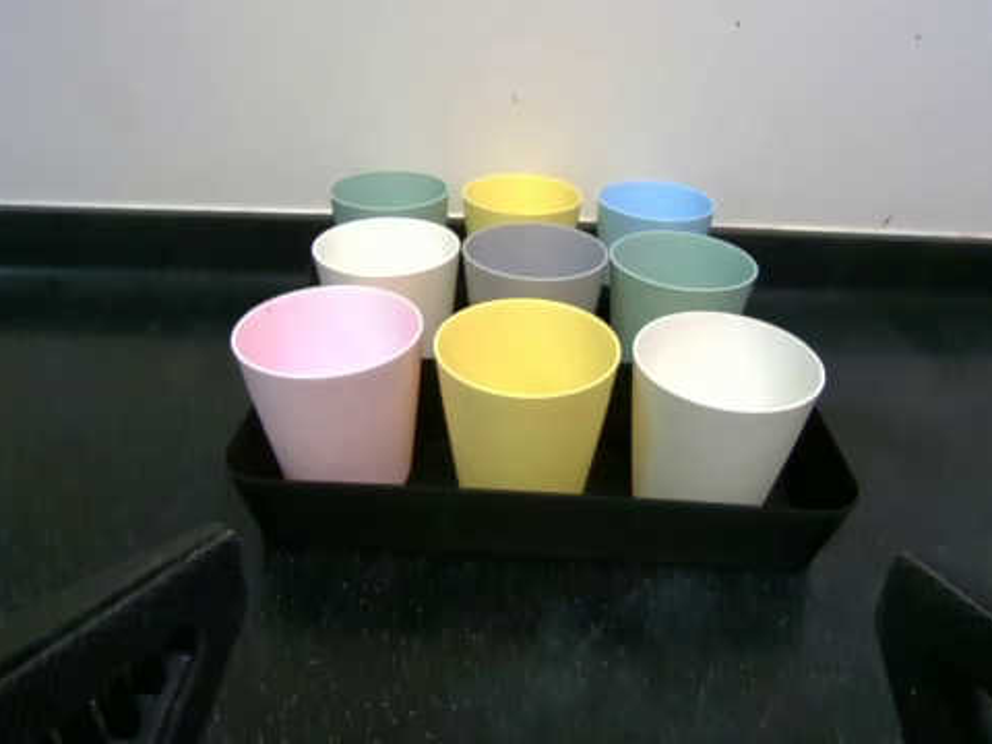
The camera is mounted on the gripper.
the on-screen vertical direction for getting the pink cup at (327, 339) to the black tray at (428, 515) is down
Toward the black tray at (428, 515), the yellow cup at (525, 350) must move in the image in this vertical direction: down.
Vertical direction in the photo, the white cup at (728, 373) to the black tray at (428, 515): down.
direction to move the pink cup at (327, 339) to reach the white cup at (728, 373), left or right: right
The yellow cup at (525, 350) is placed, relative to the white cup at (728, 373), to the left in this shot.
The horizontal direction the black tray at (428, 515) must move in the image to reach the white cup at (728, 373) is right.
